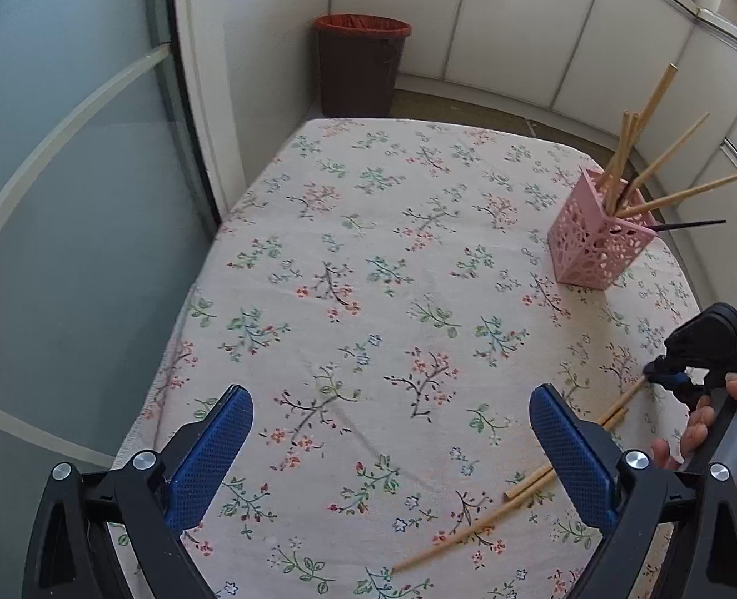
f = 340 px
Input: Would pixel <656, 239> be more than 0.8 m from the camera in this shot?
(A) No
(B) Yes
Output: A
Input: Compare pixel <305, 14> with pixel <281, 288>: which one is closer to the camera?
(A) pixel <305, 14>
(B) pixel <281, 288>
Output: B
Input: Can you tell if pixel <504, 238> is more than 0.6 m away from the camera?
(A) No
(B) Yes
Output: A
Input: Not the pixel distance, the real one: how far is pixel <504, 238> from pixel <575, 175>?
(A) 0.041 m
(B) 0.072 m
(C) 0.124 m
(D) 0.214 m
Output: D
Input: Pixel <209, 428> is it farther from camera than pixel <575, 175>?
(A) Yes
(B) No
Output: B
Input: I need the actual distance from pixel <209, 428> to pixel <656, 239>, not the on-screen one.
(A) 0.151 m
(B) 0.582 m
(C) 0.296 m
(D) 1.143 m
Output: B
